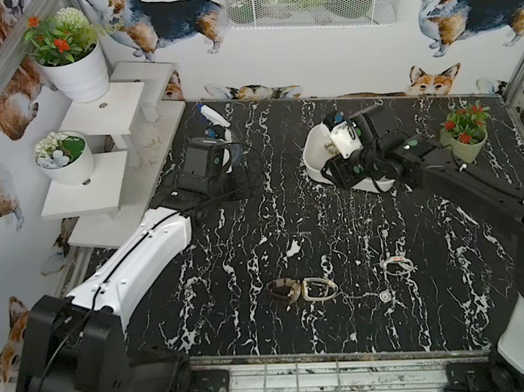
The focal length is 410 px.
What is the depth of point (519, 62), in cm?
118.9
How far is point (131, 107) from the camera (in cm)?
91.8
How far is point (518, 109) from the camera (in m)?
1.264
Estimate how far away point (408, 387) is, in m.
0.770
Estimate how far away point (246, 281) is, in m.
0.892
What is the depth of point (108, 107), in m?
0.918
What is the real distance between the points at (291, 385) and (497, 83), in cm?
101.4
